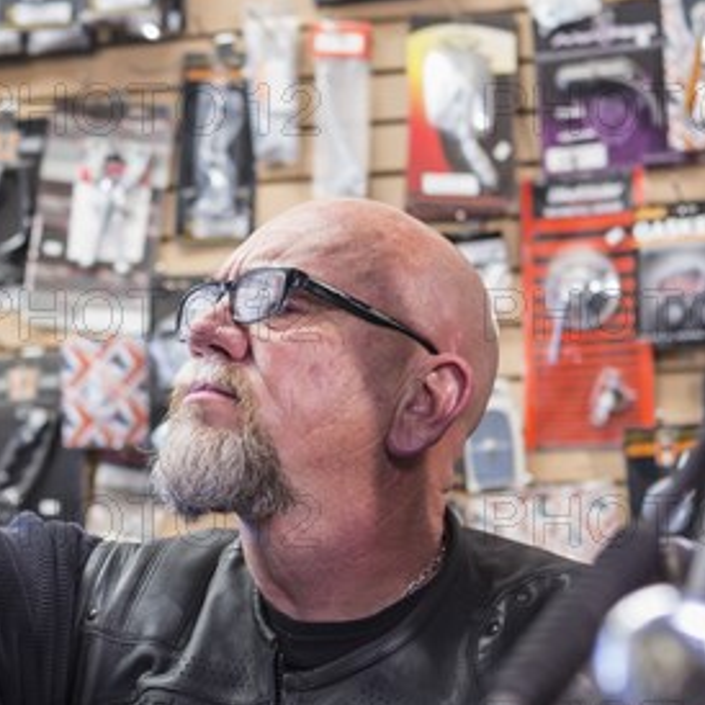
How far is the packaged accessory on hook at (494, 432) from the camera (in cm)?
387.3
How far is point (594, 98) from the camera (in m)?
3.916
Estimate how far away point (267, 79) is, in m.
4.094
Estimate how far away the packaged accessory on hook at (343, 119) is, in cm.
405.5
